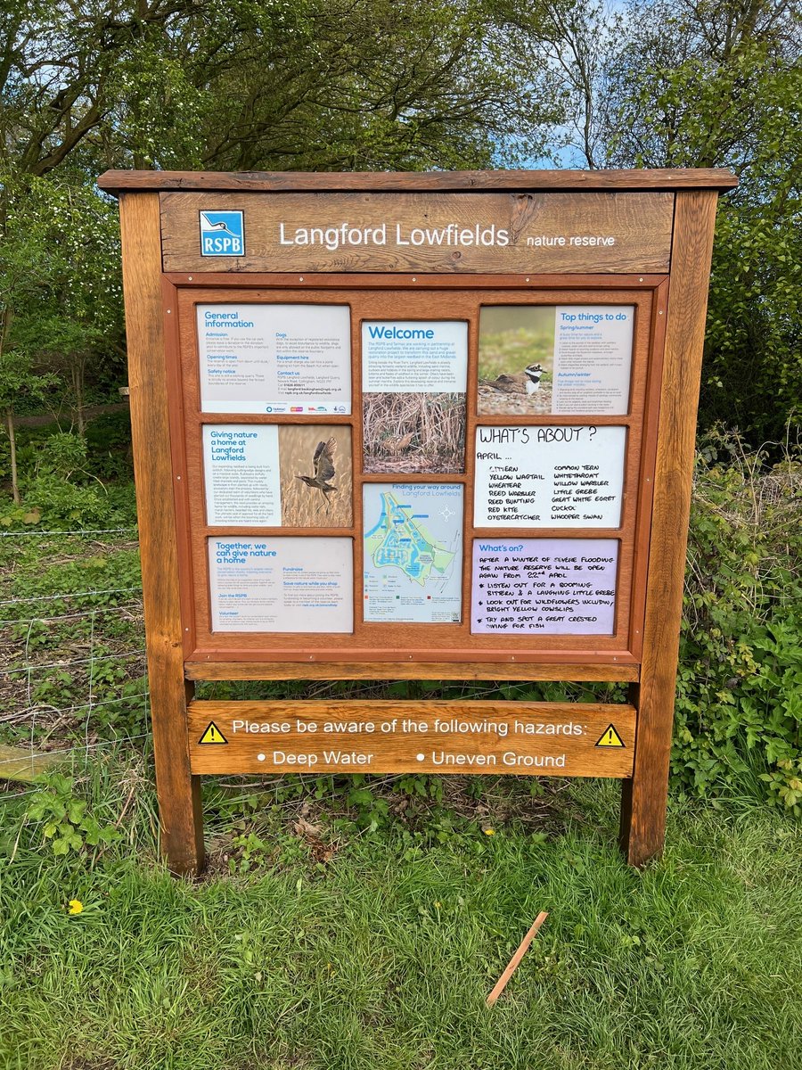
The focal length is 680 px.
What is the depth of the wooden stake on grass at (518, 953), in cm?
239.1
